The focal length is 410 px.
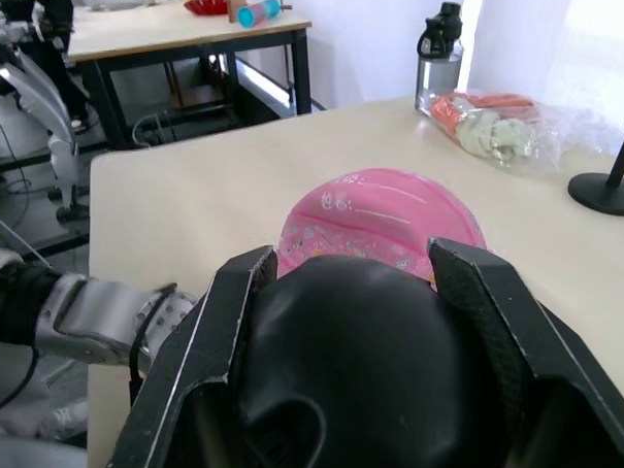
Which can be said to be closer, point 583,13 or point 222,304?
point 222,304

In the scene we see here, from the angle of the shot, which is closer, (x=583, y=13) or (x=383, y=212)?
(x=383, y=212)

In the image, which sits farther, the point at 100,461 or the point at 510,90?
the point at 510,90

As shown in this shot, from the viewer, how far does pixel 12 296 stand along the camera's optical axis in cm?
29.8

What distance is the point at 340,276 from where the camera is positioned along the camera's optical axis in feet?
0.241

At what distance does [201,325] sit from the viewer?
6.5 centimetres

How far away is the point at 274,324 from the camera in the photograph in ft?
0.221

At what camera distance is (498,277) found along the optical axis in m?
0.068

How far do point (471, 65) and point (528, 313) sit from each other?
975 mm

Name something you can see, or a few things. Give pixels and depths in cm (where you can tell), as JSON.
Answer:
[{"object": "black T-handle", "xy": [365, 367]}, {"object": "ball", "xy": [382, 218], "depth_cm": 32.4}]

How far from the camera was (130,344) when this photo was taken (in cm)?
29.8

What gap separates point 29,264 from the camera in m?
0.323

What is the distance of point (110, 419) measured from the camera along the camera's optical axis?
337 millimetres

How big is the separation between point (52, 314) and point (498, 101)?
2.355 ft

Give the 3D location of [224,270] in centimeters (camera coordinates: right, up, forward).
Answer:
(-1.7, -0.7, 7.8)

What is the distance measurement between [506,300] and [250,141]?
0.741 m

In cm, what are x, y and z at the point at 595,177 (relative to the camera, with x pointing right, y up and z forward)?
(40.6, 8.0, 56.6)

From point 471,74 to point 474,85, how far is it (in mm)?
24
